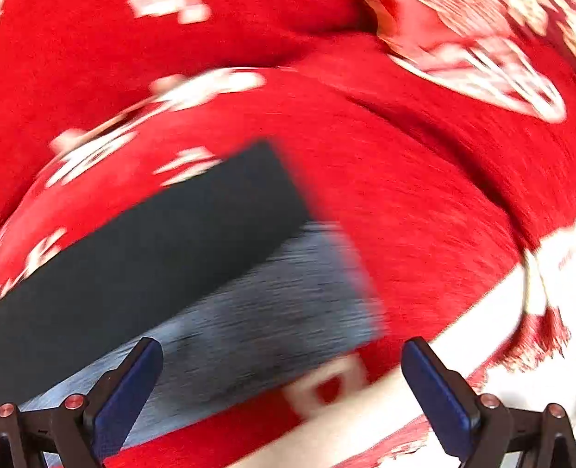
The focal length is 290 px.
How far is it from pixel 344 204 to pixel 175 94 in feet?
1.129

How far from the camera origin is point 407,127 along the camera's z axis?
0.252m

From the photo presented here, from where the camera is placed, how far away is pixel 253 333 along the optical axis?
0.157 metres

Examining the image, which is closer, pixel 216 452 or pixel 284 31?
pixel 216 452

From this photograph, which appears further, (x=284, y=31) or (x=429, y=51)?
(x=284, y=31)

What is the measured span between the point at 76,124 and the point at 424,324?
541 millimetres

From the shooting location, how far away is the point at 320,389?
5.59 inches

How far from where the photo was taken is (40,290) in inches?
7.12

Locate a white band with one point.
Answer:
(449, 341)

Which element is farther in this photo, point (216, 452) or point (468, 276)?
point (468, 276)

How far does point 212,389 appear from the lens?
0.142 meters

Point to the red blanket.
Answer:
[427, 203]

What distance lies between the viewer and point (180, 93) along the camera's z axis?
0.377 m

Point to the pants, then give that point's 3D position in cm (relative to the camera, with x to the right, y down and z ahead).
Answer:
(140,258), at (-10.7, 1.6, 18.6)

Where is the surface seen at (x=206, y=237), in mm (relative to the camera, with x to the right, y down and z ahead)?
(-55, 2, 189)

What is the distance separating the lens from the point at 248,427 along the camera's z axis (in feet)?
0.436

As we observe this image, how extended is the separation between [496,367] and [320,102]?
0.293 meters

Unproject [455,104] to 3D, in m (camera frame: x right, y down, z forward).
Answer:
(0.189, -0.151, 0.258)

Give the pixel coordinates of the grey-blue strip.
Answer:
[269, 308]

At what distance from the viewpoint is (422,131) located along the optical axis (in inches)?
9.65

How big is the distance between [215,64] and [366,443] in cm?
52.6
